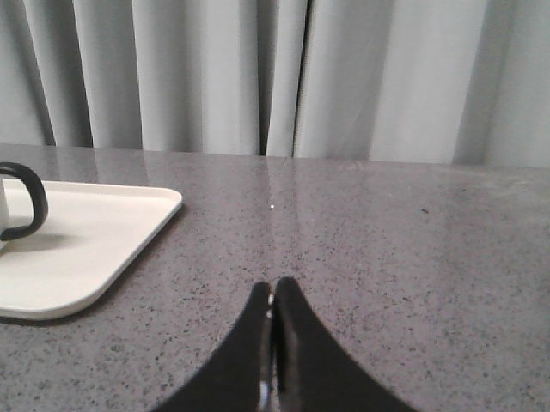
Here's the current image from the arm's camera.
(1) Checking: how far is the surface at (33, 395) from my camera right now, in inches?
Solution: ~8.5 inches.
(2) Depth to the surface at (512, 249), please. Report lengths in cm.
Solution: ~37.0 centimetres.
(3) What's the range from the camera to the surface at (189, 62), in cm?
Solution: ~64.5 centimetres.
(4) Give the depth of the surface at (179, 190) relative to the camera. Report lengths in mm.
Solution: ~497 millimetres.
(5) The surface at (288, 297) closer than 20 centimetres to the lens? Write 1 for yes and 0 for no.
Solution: 1
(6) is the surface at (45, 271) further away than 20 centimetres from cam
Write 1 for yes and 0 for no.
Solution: 1
